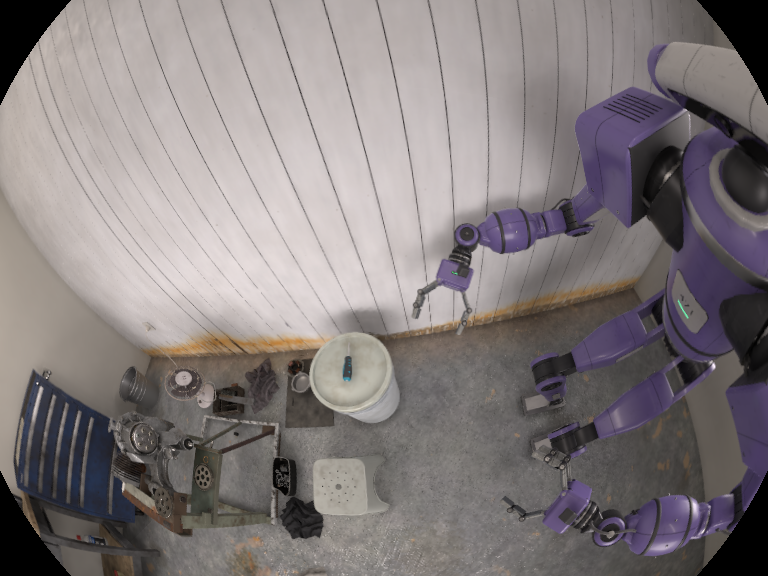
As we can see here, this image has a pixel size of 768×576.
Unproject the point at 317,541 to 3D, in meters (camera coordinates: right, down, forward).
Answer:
(-0.284, 1.081, 0.683)

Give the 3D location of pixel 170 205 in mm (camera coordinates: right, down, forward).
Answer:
(-709, -274, 612)

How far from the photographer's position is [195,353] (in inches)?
55.88

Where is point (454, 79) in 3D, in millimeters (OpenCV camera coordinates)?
(162, -480, 437)

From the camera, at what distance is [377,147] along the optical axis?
57.4 centimetres

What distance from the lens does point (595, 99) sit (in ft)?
1.327

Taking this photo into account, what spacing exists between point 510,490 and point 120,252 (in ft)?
6.398

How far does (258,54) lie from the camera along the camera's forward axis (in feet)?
1.160

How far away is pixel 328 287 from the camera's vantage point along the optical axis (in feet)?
3.162

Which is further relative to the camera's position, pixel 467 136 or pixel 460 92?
pixel 467 136

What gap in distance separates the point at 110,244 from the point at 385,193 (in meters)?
1.236

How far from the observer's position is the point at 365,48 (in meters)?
0.380

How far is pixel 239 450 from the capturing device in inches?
39.46

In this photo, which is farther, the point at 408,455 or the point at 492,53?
the point at 408,455

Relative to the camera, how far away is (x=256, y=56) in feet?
1.169

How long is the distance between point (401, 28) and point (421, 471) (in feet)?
4.591

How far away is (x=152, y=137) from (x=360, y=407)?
105.4 centimetres

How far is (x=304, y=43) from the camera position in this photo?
35.5 cm

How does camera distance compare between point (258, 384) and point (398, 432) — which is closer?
point (398, 432)

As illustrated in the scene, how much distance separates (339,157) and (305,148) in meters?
0.091

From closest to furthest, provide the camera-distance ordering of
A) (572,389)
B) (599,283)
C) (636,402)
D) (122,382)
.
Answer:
1. (636,402)
2. (572,389)
3. (599,283)
4. (122,382)

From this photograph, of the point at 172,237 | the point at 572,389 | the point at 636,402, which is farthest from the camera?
the point at 572,389

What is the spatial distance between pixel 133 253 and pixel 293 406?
1058mm
